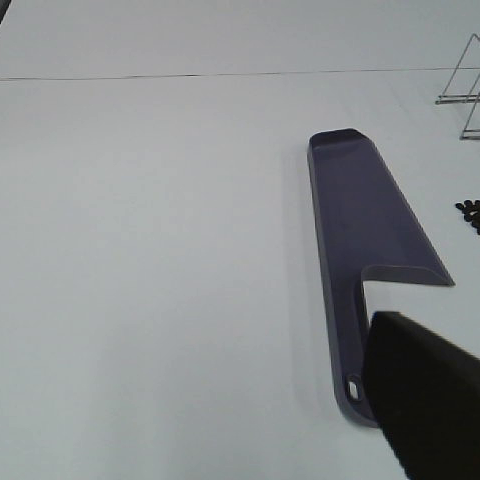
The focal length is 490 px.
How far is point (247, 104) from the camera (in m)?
0.615
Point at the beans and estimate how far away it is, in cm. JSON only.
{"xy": [475, 215], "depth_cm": 48.7}
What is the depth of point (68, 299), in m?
0.433
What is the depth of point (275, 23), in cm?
74.9
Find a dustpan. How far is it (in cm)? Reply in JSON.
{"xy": [363, 211], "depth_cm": 49.2}
